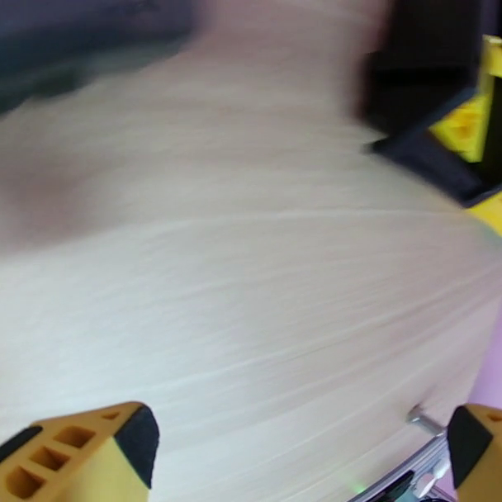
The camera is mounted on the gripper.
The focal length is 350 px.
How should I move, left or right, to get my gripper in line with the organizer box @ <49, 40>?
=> left
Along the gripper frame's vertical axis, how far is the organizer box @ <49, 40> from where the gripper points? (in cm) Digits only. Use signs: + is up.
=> 12.2
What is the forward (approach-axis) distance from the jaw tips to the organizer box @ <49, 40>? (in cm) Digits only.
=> 5.7
